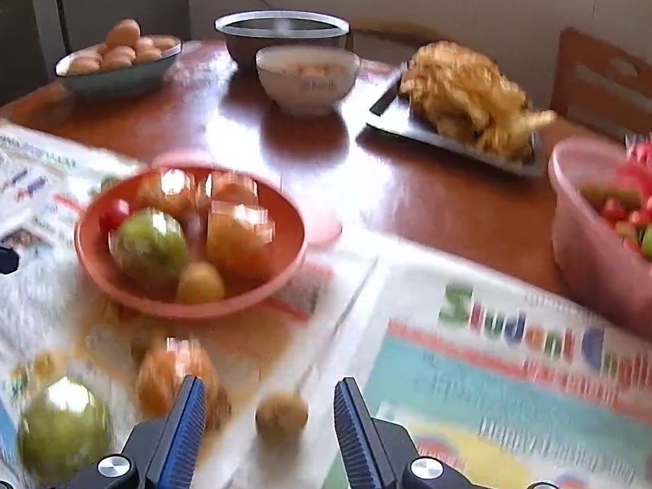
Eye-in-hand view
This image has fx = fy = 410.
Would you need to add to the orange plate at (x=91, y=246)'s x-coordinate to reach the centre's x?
yes
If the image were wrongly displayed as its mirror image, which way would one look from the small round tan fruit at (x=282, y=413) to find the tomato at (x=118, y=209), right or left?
right
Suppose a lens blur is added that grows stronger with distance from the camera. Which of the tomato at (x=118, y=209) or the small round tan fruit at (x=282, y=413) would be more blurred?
the tomato
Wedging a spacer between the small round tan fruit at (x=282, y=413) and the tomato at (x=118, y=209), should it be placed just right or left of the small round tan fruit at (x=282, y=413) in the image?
left
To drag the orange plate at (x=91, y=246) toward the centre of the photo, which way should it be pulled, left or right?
right
